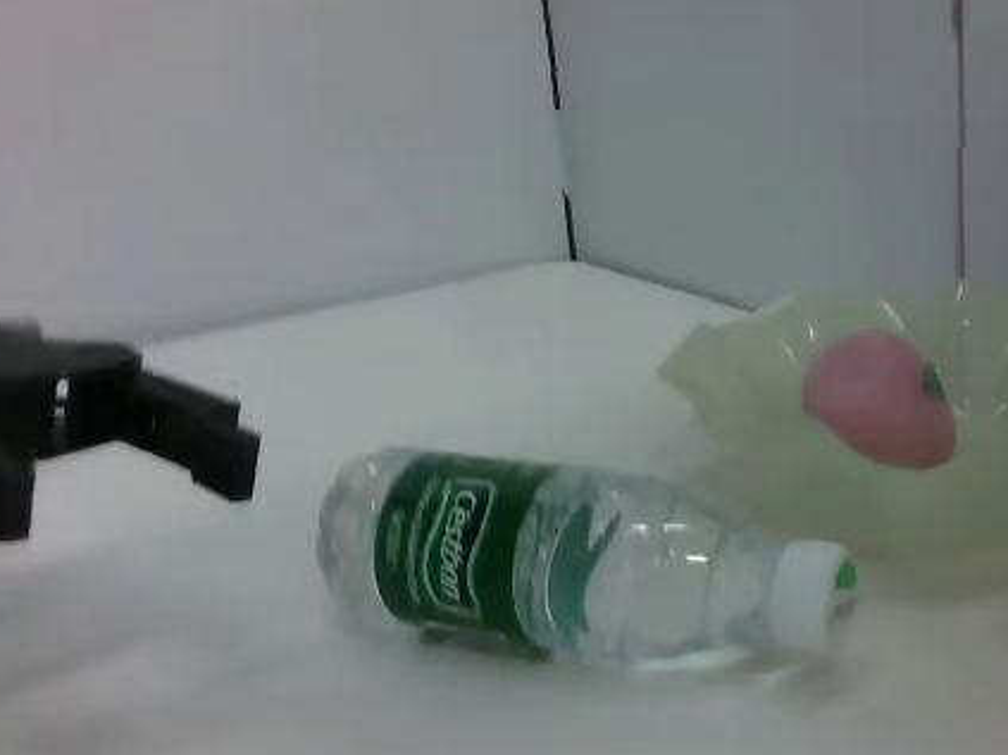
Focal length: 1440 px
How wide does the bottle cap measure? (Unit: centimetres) approx. 2.4 cm
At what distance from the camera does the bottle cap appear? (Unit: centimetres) approx. 41.6 cm
